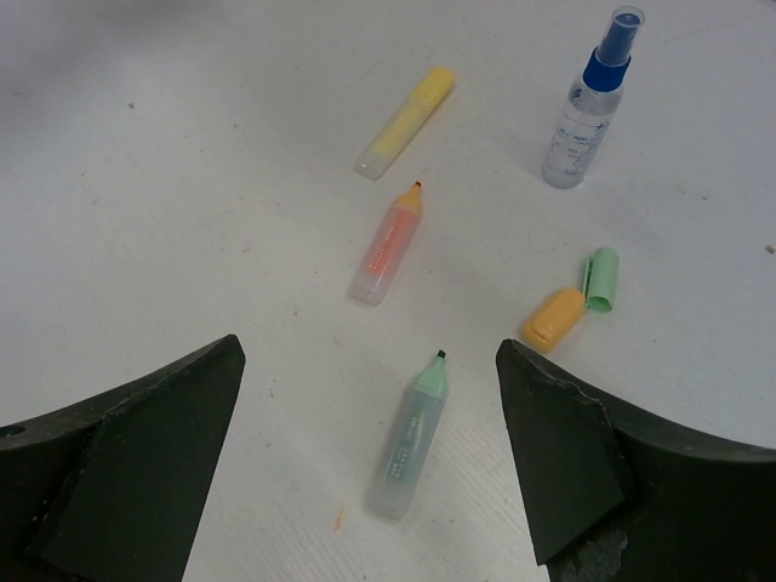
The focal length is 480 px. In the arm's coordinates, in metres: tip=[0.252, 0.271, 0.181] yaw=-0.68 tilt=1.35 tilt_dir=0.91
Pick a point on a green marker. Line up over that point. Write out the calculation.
Green marker: pixel (424, 399)
Spot straight below the gripper: (394, 439)
Error right in the picture ≈ 0.018 m
Error up in the picture ≈ 0.022 m
Picture right, in the arm's axes = (cos(yaw), sin(yaw)) = (cos(-0.68), sin(-0.68)) = (0.778, -0.629)
Picture up, in the arm's axes = (-sin(yaw), cos(yaw)) = (0.629, 0.778)
Move = error right × picture right + error up × picture up = 0.018 × (0.778, -0.629) + 0.022 × (0.629, 0.778) = (0.028, 0.006) m
New position = tip + move = (0.252, 0.271) + (0.028, 0.006) = (0.280, 0.277) m
Distance to move = √(0.028² + 0.006²) = 0.029 m
Lined up already (within 0.02 m)? 0.029 ≥ 0.02, so no
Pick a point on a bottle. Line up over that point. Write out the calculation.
Bottle: pixel (594, 100)
Spot straight below the gripper: (394, 439)
Error right in the picture ≈ 0.126 m
Error up in the picture ≈ 0.184 m
Picture right, in the arm's axes = (cos(yaw), sin(yaw)) = (cos(-0.68), sin(-0.68)) = (0.778, -0.629)
Picture up, in the arm's axes = (-sin(yaw), cos(yaw)) = (0.629, 0.778)
Move = error right × picture right + error up × picture up = 0.126 × (0.778, -0.629) + 0.184 × (0.629, 0.778) = (0.214, 0.064) m
New position = tip + move = (0.252, 0.271) + (0.214, 0.064) = (0.466, 0.335) m
Distance to move = √(0.214² + 0.064²) = 0.223 m
Lined up already (within 0.02 m)? 0.223 ≥ 0.02, so no
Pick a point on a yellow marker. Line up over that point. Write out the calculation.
Yellow marker: pixel (372, 163)
Spot straight below the gripper: (394, 439)
Error right in the picture ≈ -0.018 m
Error up in the picture ≈ 0.211 m
Picture right, in the arm's axes = (cos(yaw), sin(yaw)) = (cos(-0.68), sin(-0.68)) = (0.778, -0.629)
Picture up, in the arm's axes = (-sin(yaw), cos(yaw)) = (0.629, 0.778)
Move = error right × picture right + error up × picture up = -0.018 × (0.778, -0.629) + 0.211 × (0.629, 0.778) = (0.119, 0.175) m
New position = tip + move = (0.252, 0.271) + (0.119, 0.175) = (0.371, 0.446) m
Distance to move = √(0.119² + 0.175²) = 0.212 m
Lined up already (within 0.02 m)? 0.212 ≥ 0.02, so no
